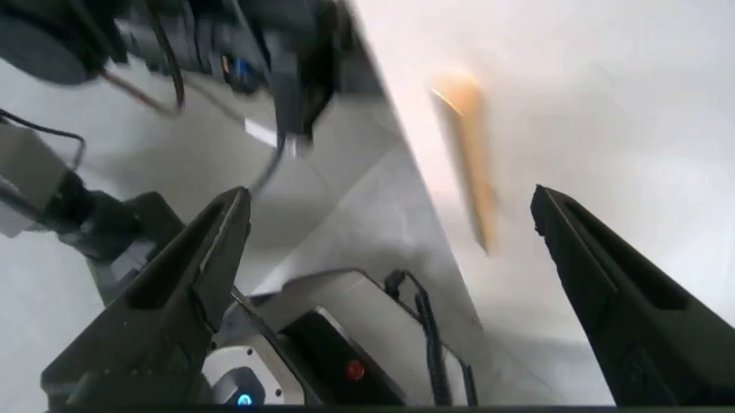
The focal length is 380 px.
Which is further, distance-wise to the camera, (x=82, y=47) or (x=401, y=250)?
(x=401, y=250)

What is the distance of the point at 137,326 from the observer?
0.069 m

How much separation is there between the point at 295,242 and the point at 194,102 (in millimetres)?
469

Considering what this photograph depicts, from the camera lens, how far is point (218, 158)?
73.7 centimetres

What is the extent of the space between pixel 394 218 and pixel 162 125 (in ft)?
1.760

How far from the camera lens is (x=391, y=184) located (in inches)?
38.46

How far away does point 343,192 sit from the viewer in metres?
1.013

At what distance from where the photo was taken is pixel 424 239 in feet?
2.881

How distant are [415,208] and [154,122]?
0.577 metres

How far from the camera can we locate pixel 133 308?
0.244 ft

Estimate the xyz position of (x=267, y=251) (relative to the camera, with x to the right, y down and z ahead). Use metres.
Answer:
(-0.254, 0.123, 0.967)

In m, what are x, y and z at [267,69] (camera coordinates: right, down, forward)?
(-0.060, -0.081, 0.228)

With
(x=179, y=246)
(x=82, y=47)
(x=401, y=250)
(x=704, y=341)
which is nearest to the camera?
(x=704, y=341)

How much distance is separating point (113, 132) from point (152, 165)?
85mm

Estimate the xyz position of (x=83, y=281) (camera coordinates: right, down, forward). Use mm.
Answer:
(-552, 153, 729)

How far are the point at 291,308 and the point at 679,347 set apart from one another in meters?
0.635

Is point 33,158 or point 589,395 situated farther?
point 589,395

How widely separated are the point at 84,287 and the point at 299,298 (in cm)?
44.8

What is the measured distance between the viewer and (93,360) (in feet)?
0.205

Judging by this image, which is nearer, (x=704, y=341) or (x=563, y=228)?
(x=704, y=341)

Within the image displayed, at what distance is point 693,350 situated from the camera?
0.065 meters

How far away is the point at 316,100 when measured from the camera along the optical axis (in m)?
0.246

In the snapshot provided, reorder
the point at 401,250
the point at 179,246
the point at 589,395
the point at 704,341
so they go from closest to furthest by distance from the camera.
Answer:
the point at 704,341 → the point at 179,246 → the point at 589,395 → the point at 401,250
